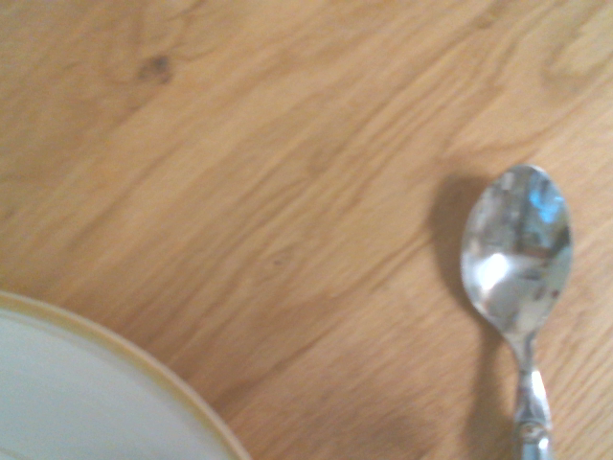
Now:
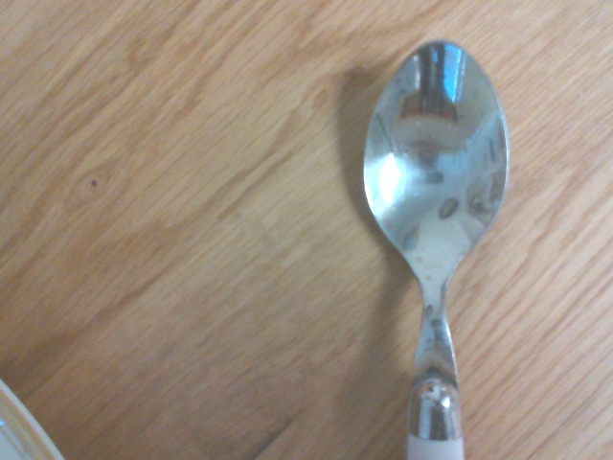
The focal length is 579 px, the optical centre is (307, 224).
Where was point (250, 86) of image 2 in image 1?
[400, 188]
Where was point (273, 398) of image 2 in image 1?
[411, 433]
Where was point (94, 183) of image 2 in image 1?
[276, 262]
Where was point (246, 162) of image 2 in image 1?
[395, 248]
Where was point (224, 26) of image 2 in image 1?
[382, 140]
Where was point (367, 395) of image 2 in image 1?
[483, 433]
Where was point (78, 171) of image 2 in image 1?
[264, 250]
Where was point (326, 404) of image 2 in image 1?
[451, 440]
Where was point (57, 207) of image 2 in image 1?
[247, 278]
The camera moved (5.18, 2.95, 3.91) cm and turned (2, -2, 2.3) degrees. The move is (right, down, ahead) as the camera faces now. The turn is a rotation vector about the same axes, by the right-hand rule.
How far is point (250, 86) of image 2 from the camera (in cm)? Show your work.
Match in image 1: (400, 188)
Lens distortion: small
Without the rotation = (400, 188) rotated by (-2, 2, -2.3) degrees = (420, 204)
Parallax in x = 420 - 250 = 170 px
Pixels from centre = 420 - 307 = 113 px
Depth = (focal length * move right - pixels from centre * move ahead) / parallax = (579 * 5.18 - 113 * 3.91) / 170 = (2999.22 - 441.83) / 170 = 2557.39 / 170 = 15.0 cm
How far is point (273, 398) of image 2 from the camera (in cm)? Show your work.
Match in image 1: (411, 433)
Lens distortion: small
Without the rotation = (411, 433) rotated by (-2, 2, -2.3) degrees = (442, 453)
Parallax in x = 442 - 273 = 169 px
Pixels from centre = 442 - 307 = 135 px
Depth = (focal length * move right - pixels from centre * move ahead) / parallax = (579 * 5.18 - 135 * 3.91) / 169 = (2999.22 - 527.85) / 169 = 2471.37 / 169 = 14.6 cm
